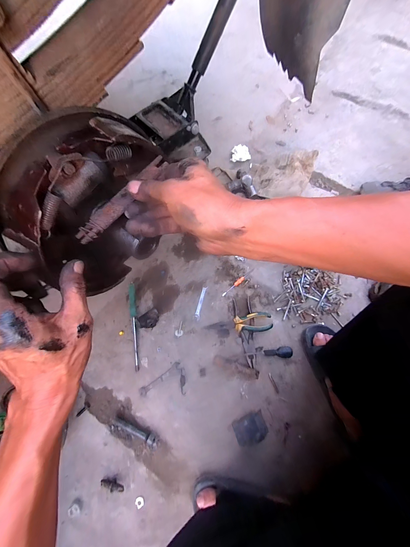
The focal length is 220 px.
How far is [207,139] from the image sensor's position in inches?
34.13

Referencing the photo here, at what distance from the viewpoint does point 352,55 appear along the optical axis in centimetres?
103.2

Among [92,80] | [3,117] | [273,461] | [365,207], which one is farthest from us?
[273,461]

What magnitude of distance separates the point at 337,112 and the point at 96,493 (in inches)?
59.76

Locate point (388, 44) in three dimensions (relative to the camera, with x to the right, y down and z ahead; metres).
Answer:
(0.889, -1.112, 1.065)

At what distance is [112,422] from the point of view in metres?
0.584

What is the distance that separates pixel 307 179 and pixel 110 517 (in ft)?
3.656

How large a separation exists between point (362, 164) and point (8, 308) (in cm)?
110.1

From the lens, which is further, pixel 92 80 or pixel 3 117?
pixel 92 80

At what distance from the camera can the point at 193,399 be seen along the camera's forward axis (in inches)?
23.44

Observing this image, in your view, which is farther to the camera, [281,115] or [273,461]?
[281,115]

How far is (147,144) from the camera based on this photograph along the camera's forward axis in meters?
0.258

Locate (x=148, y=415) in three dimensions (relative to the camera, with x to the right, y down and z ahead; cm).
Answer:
(-15.0, 37.7, 58.3)

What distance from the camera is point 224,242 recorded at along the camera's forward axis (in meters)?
0.213

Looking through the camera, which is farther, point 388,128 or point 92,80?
point 388,128

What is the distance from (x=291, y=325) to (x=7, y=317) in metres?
0.649

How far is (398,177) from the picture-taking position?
2.718ft

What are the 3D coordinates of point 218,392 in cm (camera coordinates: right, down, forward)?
(3.6, 32.4, 59.9)

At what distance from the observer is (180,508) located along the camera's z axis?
520 millimetres

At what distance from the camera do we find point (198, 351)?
2.092ft

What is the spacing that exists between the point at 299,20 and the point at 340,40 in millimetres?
1176

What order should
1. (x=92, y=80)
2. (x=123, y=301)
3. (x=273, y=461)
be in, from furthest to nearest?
(x=123, y=301), (x=273, y=461), (x=92, y=80)

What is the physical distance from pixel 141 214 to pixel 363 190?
2.761 feet
